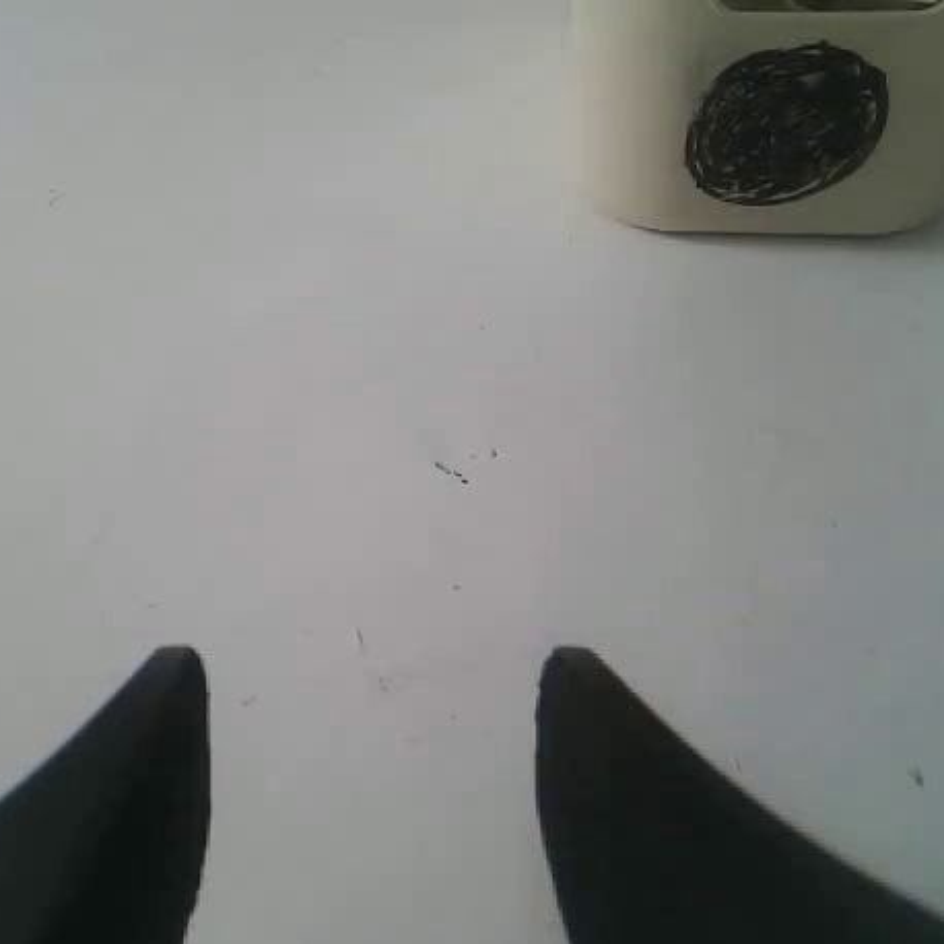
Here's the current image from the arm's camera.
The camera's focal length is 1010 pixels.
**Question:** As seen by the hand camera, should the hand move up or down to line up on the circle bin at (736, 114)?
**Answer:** up

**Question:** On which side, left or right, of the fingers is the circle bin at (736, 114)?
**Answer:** right

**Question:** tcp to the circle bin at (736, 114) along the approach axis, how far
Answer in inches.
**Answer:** around 11.2 inches

